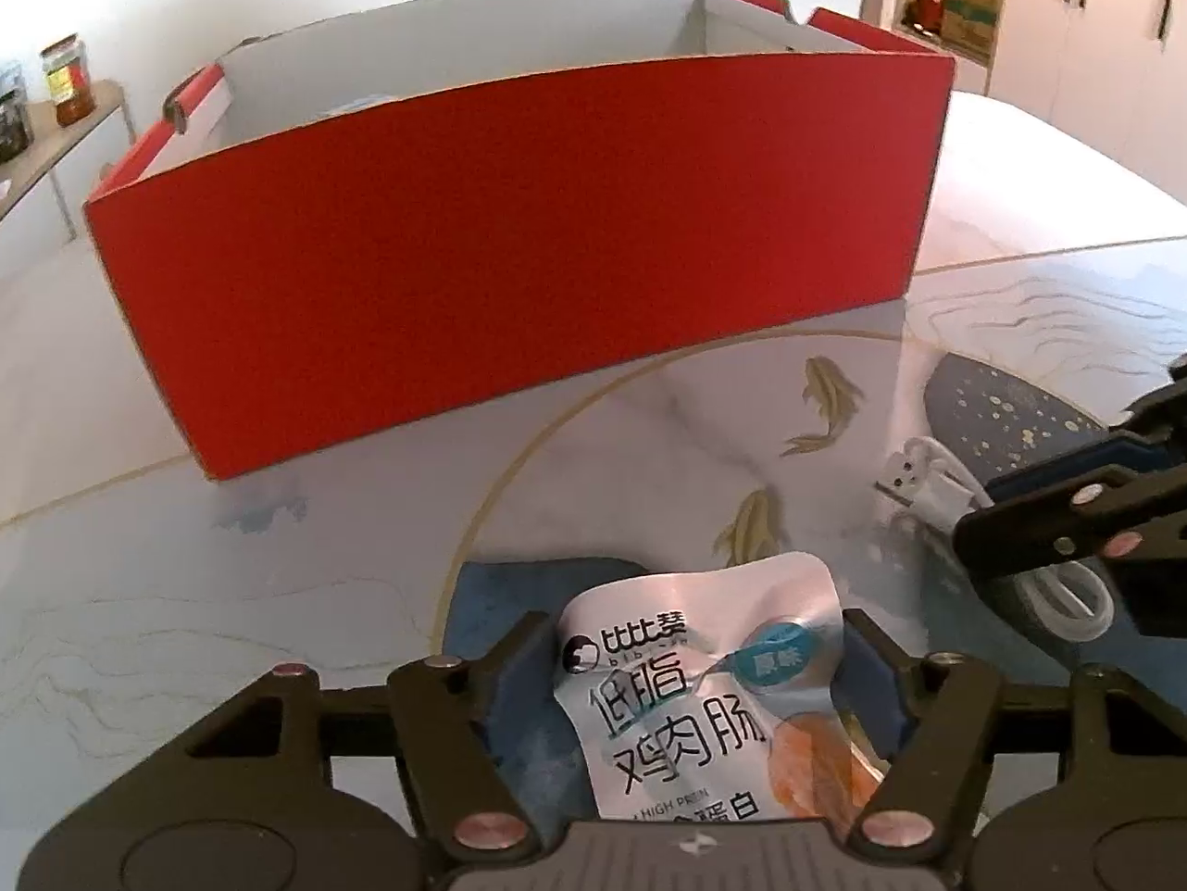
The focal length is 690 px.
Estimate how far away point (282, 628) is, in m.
0.16
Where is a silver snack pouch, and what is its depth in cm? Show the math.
Pixel: (693, 685)
Opposite edges: (576, 730), (829, 690)
Size in the image = sqrt((829 - 576)^2 + (730 - 690)^2) = 256 px
Real size: about 5.4 cm
Depth = focal length * real size / size in the image = 690 * 5.4 / 256 = 14.6 cm
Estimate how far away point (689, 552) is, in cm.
18.7
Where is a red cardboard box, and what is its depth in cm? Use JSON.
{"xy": [385, 217], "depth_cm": 16.4}
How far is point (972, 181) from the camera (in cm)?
38.5
